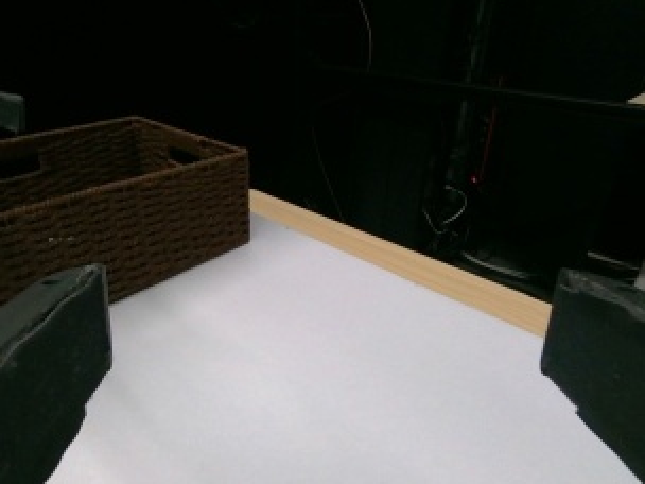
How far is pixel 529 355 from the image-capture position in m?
0.420

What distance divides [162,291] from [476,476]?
0.341 meters

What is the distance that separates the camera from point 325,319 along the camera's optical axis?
45.6cm

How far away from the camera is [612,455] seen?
0.334 meters

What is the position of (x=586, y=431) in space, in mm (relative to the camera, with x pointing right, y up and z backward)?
(190, -138, -350)

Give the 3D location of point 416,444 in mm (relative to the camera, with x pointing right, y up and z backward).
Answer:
(66, -144, -333)

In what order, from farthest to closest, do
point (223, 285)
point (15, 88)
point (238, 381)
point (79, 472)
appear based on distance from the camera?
point (15, 88) → point (223, 285) → point (238, 381) → point (79, 472)

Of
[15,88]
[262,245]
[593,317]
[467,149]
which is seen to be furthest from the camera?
[467,149]

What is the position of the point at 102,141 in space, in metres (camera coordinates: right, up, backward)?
(-0.317, 0.146, -0.639)

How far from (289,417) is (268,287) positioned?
17.9cm

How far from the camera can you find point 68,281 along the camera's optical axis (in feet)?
0.262

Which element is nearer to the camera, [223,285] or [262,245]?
[223,285]

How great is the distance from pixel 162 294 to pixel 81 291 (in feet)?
1.409

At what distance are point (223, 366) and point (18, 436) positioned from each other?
0.344 meters

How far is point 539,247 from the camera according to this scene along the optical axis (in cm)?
160.5

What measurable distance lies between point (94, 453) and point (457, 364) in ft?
0.971

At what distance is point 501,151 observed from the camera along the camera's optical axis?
5.893ft

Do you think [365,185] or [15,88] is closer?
[15,88]

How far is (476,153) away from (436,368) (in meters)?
1.596

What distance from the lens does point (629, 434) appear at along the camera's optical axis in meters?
0.079

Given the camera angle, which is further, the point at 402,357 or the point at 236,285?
the point at 236,285

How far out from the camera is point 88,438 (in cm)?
32.0

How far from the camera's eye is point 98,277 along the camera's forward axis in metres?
0.083
